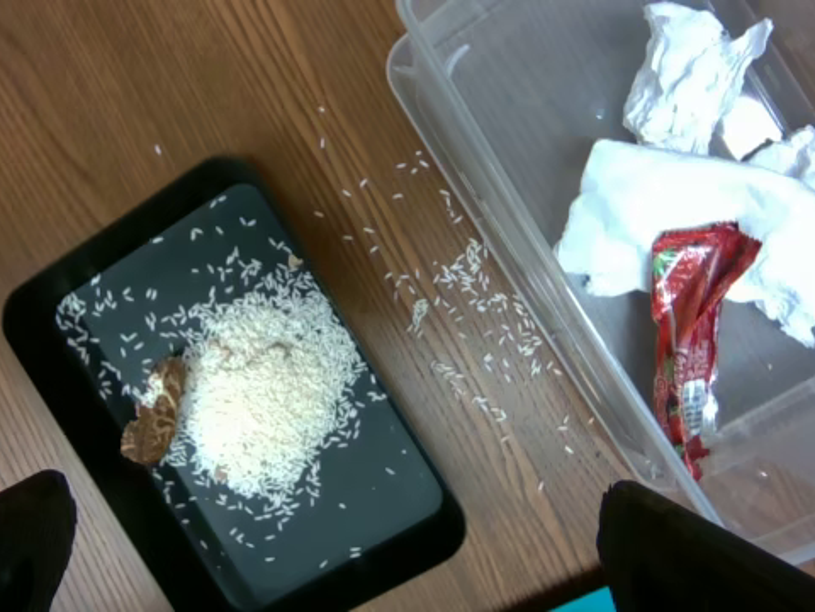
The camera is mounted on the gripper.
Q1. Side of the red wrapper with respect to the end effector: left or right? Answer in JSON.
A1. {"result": "right"}

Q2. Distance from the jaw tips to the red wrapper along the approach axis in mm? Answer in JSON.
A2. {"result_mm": 209}

